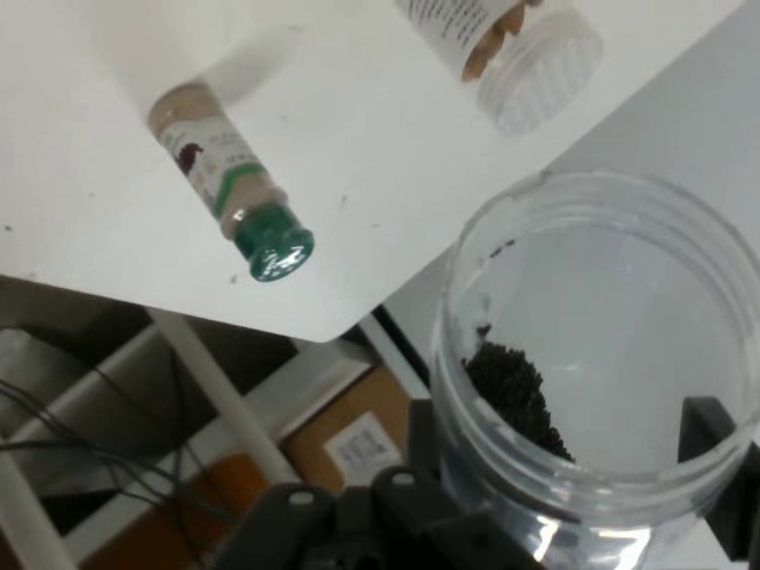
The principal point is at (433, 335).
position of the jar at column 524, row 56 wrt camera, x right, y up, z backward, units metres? 0.041, 0.127, -0.386
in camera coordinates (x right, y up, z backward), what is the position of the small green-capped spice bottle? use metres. -0.090, 0.063, -0.417
